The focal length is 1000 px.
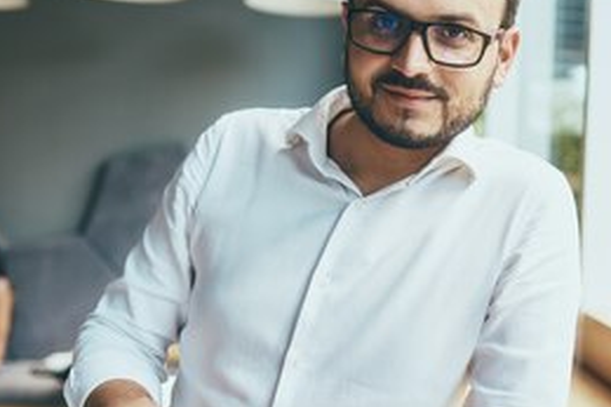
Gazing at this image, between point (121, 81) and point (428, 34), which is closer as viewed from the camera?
point (428, 34)

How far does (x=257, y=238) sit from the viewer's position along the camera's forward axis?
1325mm

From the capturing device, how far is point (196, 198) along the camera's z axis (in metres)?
1.40

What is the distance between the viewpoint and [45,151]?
241 inches

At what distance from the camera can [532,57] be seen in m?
3.84

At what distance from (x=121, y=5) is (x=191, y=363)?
5.06m

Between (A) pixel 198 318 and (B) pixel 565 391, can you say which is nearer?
(B) pixel 565 391

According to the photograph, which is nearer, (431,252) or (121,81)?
(431,252)

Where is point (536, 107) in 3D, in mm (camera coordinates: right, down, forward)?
(862, -359, 3672)

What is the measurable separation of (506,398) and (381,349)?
0.17 metres

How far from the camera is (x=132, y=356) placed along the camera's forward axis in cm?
136

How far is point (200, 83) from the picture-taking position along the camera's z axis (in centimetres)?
609

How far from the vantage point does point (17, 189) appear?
20.1 feet

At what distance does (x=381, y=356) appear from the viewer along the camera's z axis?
122 centimetres

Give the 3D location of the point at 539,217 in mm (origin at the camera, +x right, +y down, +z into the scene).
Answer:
(292, 18, 1226)

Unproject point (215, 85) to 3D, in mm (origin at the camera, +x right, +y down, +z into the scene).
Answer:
(-529, -697, 6097)

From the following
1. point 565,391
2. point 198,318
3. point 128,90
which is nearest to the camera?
point 565,391

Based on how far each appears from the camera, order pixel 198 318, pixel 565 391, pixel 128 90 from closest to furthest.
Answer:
pixel 565 391 < pixel 198 318 < pixel 128 90

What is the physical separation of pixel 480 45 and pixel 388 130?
0.51 ft

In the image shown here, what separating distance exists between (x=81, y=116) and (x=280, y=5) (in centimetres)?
185

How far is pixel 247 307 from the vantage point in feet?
4.23

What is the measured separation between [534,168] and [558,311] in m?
0.20

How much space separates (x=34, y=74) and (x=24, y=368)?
191 centimetres
